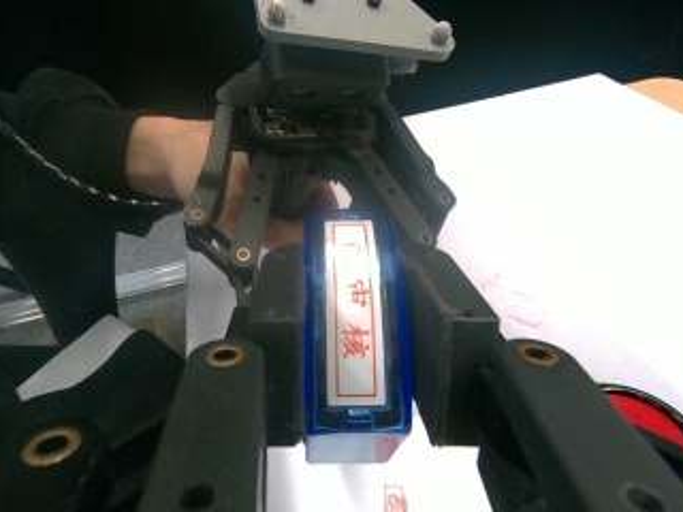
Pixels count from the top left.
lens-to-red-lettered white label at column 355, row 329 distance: 0.087 metres.
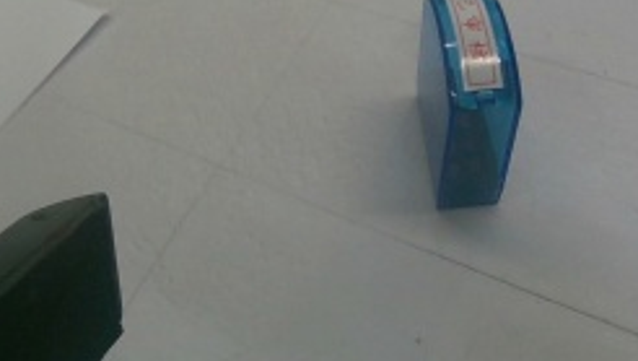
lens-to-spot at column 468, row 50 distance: 0.149 metres.
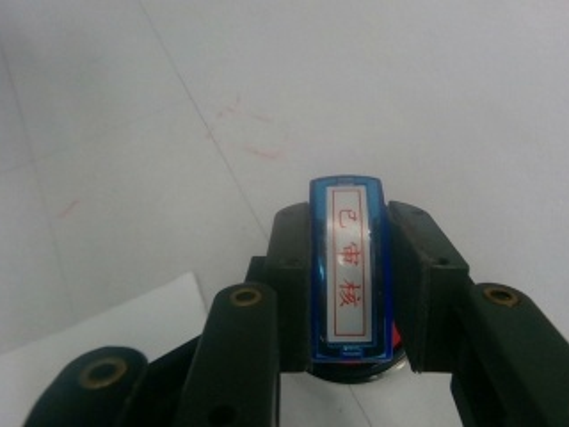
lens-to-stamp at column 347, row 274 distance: 0.087 metres.
